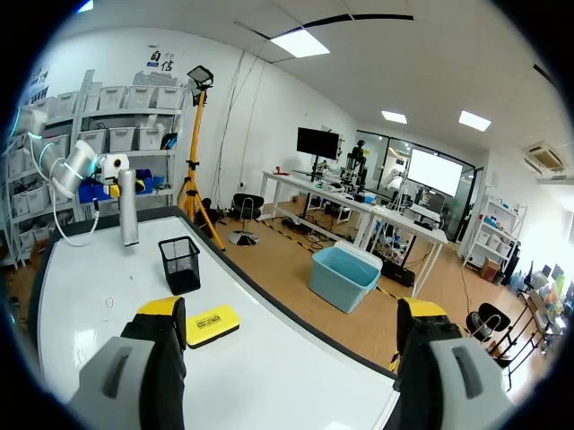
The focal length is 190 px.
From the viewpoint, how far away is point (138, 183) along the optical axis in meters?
0.34

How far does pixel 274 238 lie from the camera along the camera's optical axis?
239.0 cm

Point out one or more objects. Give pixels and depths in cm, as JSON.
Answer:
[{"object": "holder", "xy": [180, 263], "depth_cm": 31.3}, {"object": "eraser", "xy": [208, 325], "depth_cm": 26.2}]

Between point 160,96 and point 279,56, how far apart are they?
2.02 meters

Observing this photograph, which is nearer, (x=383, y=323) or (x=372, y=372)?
(x=372, y=372)

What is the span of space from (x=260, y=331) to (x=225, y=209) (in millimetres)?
2818

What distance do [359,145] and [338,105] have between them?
149.0cm

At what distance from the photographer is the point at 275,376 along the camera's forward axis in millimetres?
221

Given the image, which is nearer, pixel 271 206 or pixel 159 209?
pixel 159 209

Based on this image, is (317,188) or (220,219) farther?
(220,219)

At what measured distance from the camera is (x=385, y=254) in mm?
2457

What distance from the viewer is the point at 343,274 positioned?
1.65 meters

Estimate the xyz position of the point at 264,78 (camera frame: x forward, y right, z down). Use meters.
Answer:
(2.477, -0.455, -2.339)

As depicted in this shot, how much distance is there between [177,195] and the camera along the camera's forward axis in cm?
207.4

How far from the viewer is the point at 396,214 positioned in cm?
173.9

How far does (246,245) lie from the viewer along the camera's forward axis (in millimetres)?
2110

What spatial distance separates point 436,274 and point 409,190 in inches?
56.22

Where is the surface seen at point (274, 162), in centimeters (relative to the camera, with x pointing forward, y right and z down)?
(340.0, -31.0, -105.4)
